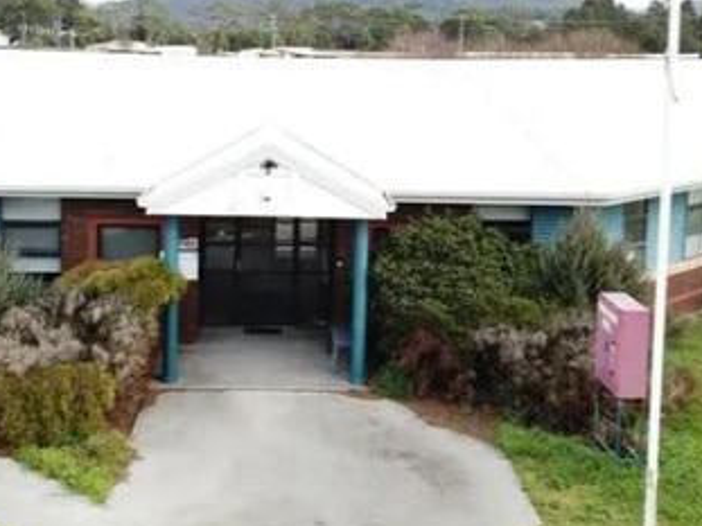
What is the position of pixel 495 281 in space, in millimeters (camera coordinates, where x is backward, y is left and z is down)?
(-16856, -1892, 237)

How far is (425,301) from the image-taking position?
54.6 ft

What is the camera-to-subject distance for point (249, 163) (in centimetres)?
1695

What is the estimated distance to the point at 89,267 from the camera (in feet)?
55.4

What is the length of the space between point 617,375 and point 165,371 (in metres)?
6.63

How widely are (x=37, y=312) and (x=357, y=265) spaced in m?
4.28

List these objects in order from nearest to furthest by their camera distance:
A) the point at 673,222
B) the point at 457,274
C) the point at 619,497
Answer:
the point at 619,497, the point at 457,274, the point at 673,222

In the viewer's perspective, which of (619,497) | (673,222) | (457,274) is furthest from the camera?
(673,222)

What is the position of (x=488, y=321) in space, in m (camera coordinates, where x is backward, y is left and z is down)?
(-16.27, -1.74, 0.74)

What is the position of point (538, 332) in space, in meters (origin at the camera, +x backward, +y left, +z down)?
(-15.84, -2.30, 0.86)

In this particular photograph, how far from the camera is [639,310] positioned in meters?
13.0

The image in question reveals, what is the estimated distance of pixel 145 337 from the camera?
15.6 metres

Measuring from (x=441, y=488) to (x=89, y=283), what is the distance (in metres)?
5.28

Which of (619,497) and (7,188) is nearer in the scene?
(619,497)

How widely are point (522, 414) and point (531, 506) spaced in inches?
104

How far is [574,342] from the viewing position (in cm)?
1558

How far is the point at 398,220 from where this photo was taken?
1854 centimetres

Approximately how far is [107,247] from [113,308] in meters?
3.27

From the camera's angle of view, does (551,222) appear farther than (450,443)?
Yes

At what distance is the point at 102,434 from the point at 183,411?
1.96 metres

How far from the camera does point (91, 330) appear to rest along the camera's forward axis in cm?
1543

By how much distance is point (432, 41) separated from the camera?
78065 millimetres

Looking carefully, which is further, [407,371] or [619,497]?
[407,371]
